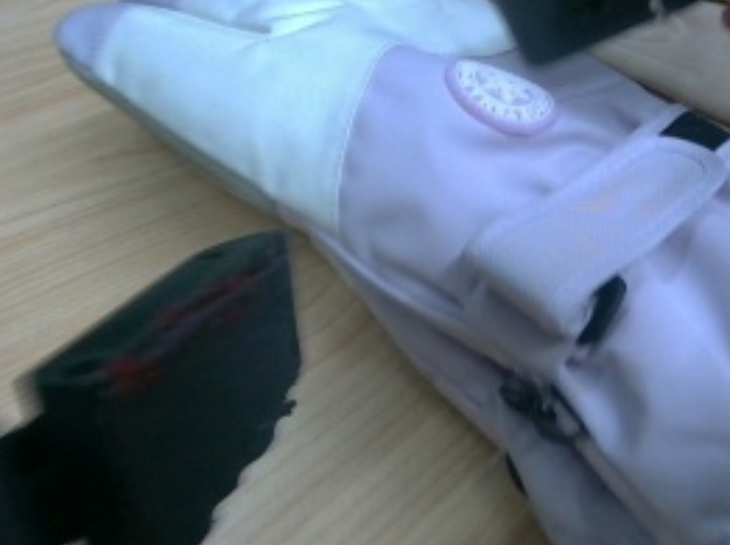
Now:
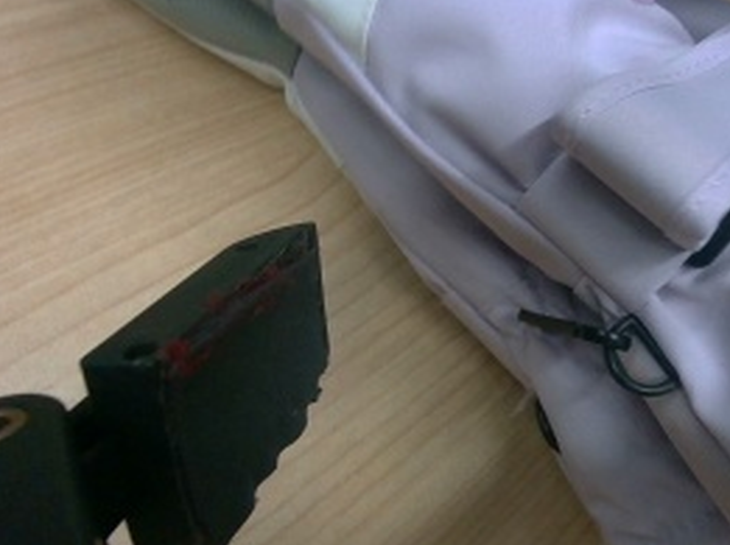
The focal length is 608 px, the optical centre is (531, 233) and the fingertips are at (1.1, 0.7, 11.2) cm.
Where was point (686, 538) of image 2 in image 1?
out of view
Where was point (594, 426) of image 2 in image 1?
[549, 471]
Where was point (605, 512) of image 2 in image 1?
[562, 539]
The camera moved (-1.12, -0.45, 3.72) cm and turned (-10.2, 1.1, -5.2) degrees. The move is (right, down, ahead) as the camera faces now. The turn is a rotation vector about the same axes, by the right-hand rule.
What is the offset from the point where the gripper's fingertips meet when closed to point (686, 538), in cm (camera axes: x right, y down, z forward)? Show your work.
Same point in image 1: out of view, so can't triangulate
Depth ~ 10.6 cm
Right of the camera = (x - centre x) * depth / focal length = (686 - 531) * 10.6 / 608 = 2.7 cm
Down from the camera = (y - centre y) * depth / focal length = (538 - 233) * 10.6 / 608 = 5.3 cm
From the fingertips = (right, down, depth) - fingertips = (2.7, 5.3, 10.6) - (1.1, 0.7, 11.2) = (1.6, 4.6, -0.6) cm
Would closing now pinch that exact spot? no
